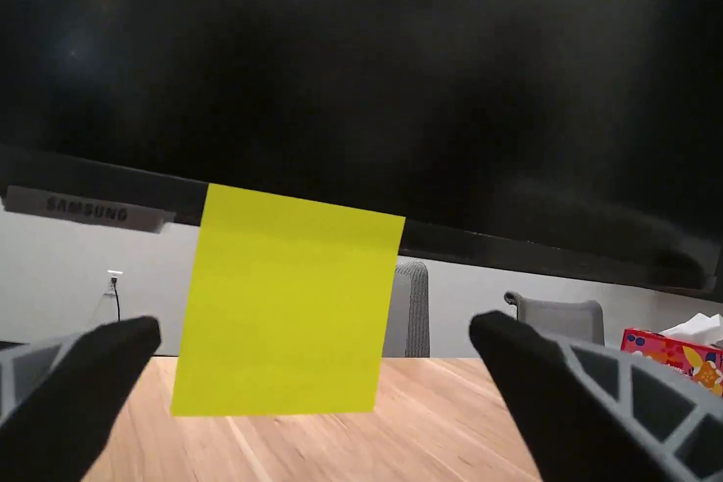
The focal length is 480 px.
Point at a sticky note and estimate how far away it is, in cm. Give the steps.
Position in the image: (288, 301)
Opposite edges: (270, 414), (305, 200)
Size in the image = √((305 − 270)² + (414 − 200)²) = 217 px
Real size ≈ 7.5 cm
Distance from the camera = focal length × real size / size in the image = 480 × 7.5 / 217 = 16.6 cm
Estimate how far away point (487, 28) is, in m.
0.187
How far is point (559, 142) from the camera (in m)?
0.215
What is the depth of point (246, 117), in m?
0.151
